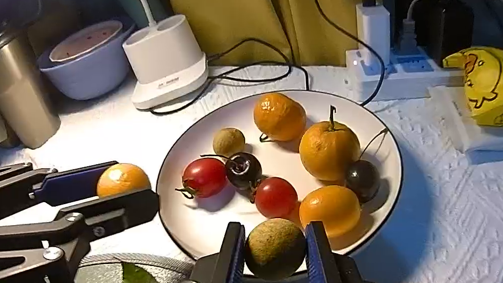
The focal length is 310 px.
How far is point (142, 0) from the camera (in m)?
0.323
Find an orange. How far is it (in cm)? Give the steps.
Position in the image: (279, 117)
Endpoints: (268, 137), (291, 98)
Apparent span = √((291 - 268)² + (137 - 98)²) = 45 px
Real span ≈ 3.6 cm
Distance = focal length · real span / apparent span = 310 · 3.6 / 45 = 24.8 cm
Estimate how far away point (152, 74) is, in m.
0.365
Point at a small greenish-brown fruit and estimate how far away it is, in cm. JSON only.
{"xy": [276, 243], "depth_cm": 10.9}
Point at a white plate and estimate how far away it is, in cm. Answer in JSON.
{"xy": [196, 225], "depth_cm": 21.1}
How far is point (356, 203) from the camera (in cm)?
17.7
